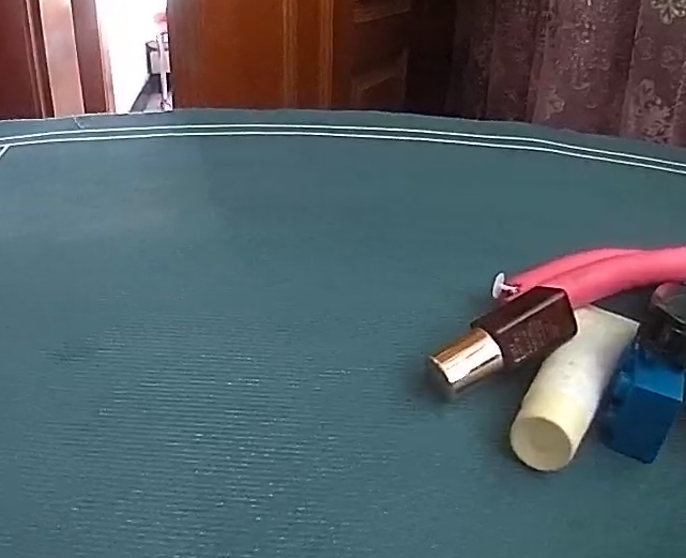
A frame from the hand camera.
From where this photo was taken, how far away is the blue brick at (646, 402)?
~20.6 centimeters

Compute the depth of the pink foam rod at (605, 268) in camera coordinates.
~26.5 centimeters

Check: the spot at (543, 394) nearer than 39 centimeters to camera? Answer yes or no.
Yes

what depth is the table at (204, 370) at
~23.9 centimeters

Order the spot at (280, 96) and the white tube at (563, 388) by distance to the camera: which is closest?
The white tube at (563, 388)

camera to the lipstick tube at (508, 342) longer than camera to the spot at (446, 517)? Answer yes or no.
Yes

